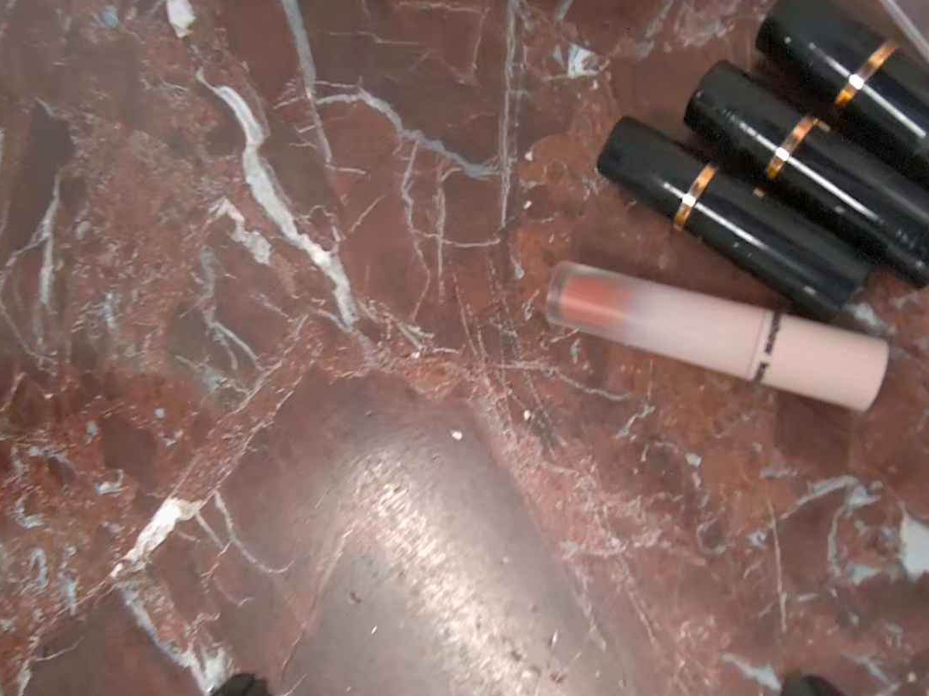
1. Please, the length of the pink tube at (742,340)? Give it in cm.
9.1 centimeters
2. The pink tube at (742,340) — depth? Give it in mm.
156 millimeters
